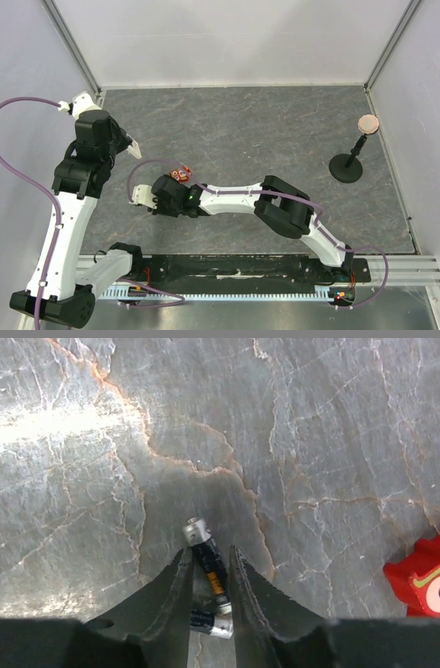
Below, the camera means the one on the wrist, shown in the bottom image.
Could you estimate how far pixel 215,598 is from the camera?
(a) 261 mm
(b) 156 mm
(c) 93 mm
b
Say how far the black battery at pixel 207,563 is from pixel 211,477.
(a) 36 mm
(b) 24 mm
a
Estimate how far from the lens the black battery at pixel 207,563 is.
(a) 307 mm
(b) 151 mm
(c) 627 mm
b
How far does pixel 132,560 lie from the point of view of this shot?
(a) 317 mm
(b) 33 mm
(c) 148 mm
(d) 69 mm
c
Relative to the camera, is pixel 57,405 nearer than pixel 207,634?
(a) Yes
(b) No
a
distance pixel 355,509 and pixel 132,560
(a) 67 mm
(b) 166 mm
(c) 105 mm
c
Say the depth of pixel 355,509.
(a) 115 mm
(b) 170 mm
b
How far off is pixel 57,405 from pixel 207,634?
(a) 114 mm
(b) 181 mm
a
